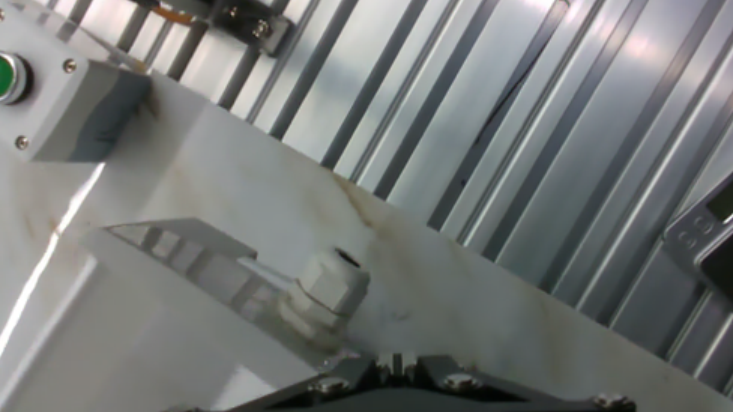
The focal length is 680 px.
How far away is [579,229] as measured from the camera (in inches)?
16.34

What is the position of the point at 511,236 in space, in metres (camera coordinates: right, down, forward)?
(0.091, 0.019, 0.423)

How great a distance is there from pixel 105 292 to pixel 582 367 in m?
0.279

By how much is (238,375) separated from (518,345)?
0.177 metres

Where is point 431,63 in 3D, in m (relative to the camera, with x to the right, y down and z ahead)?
(0.041, -0.090, 0.426)

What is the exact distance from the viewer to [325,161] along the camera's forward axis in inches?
17.37

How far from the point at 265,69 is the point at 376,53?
0.074 meters

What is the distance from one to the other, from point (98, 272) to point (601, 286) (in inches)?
11.27

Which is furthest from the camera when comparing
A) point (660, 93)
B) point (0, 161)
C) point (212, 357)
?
point (0, 161)

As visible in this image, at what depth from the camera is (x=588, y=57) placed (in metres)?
0.408

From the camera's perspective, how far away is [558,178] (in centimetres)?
41.5

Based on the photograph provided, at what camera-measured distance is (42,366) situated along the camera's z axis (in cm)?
28.9

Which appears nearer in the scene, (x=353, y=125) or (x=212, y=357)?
(x=212, y=357)

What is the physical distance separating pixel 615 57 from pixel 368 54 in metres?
0.153

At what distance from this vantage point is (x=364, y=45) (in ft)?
1.418

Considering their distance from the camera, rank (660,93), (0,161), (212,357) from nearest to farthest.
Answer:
(212,357) < (660,93) < (0,161)

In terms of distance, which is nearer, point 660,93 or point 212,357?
point 212,357

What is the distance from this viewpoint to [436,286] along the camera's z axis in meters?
0.431

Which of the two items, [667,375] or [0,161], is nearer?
[667,375]

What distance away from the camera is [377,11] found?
42.9 cm

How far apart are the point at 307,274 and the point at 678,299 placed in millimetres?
255

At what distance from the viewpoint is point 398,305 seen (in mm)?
436

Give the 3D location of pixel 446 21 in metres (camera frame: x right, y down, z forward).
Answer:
(0.051, -0.116, 0.423)
